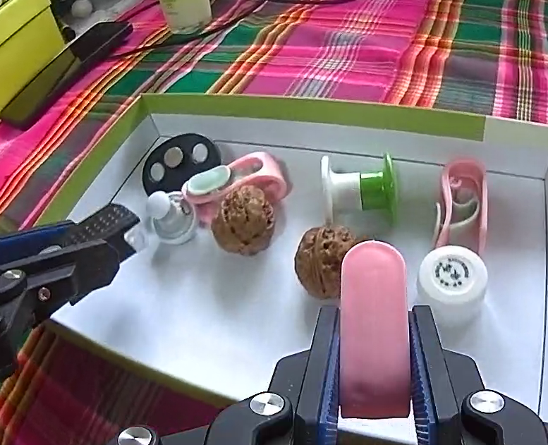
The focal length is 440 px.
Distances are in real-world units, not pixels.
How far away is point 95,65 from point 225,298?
12.52 inches

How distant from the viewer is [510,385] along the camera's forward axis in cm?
13.3

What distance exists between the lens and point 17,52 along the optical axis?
1.349 ft

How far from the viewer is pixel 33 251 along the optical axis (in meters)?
0.17

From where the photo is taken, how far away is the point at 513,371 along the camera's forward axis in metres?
0.14

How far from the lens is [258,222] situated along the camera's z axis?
0.18m

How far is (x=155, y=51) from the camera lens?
1.251 ft

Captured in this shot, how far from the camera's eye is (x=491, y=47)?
10.56 inches

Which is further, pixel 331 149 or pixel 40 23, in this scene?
pixel 40 23

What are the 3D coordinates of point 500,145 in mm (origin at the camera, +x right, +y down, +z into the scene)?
(105, -37, 182)

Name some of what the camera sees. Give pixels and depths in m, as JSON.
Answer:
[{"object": "pink clip", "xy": [465, 197], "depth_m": 0.173}, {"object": "pink nail clipper case", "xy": [374, 324], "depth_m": 0.105}, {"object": "white round cap", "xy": [453, 281], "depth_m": 0.147}]

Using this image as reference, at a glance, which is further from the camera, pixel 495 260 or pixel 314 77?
pixel 314 77

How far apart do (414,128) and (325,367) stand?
141 millimetres

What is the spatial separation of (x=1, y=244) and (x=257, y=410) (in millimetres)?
139

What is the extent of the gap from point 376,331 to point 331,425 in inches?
1.21

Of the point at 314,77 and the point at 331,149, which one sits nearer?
the point at 331,149

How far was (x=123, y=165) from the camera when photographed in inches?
10.00

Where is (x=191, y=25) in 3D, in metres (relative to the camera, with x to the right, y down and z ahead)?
(-0.087, -0.187, 0.387)
